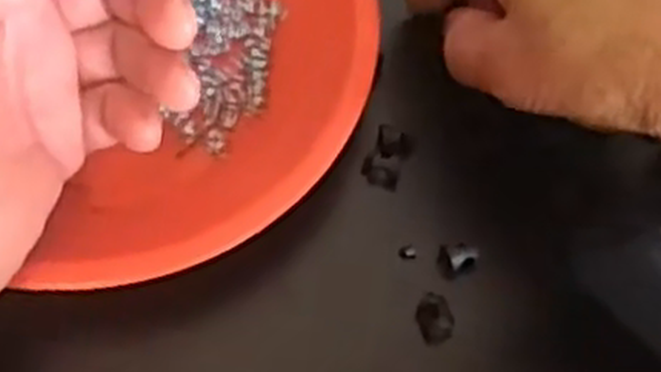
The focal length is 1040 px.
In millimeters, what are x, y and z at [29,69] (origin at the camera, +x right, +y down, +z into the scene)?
(-87, -34, 296)

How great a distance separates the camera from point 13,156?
280 millimetres

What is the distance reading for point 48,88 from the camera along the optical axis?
0.991ft

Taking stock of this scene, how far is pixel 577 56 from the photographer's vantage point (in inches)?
11.53

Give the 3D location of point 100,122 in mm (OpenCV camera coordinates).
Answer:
(-71, -20, 315)

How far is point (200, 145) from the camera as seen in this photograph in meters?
0.351

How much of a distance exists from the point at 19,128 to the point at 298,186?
0.088 metres

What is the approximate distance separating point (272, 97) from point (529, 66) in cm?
9.4

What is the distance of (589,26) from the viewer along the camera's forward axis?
0.947 feet

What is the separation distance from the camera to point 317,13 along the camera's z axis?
366 millimetres

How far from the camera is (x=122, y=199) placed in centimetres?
34.0

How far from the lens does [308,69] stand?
35.9 centimetres

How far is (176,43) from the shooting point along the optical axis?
0.964 ft

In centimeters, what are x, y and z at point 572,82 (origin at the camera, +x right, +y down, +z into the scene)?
(6.7, -2.9, 29.7)
